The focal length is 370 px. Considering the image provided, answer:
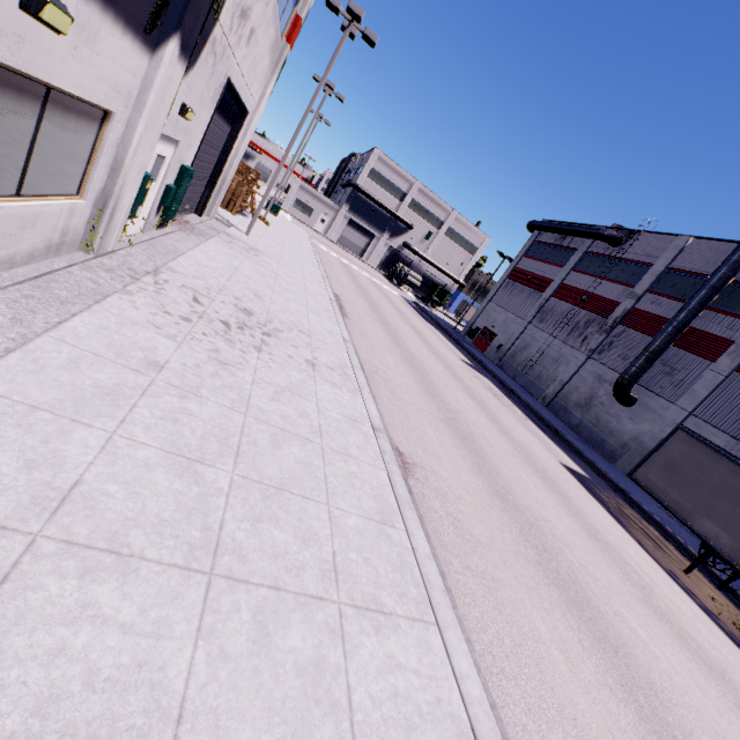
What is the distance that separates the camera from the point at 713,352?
21109mm

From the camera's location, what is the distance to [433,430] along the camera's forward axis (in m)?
10.1

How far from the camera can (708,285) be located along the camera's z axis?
832 inches

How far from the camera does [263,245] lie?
18078mm

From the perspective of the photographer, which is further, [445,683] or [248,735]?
[445,683]

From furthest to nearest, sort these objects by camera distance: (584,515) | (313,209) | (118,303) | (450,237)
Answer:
(450,237), (313,209), (584,515), (118,303)

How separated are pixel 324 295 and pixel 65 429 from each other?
525 inches

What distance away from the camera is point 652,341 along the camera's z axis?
22391 mm

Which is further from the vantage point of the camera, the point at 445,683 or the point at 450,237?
the point at 450,237

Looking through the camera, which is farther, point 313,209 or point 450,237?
point 450,237

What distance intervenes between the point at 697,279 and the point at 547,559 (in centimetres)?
2571

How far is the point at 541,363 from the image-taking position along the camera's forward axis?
31562 mm

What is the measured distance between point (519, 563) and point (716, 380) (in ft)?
70.0

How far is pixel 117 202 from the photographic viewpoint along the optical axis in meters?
6.80

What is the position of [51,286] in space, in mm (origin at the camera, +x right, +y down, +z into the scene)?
(-4762, -1253, 5531)

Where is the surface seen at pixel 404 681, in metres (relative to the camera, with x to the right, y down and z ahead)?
(0.30, 2.74, 3.26)

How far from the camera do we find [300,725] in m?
2.56

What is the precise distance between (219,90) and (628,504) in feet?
71.5

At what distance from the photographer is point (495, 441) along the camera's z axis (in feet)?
42.4

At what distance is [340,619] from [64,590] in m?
2.17

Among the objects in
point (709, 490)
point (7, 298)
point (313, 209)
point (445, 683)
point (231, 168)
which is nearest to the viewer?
point (445, 683)

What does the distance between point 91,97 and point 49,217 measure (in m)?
1.79

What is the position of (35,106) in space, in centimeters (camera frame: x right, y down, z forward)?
(-393, -309, 435)
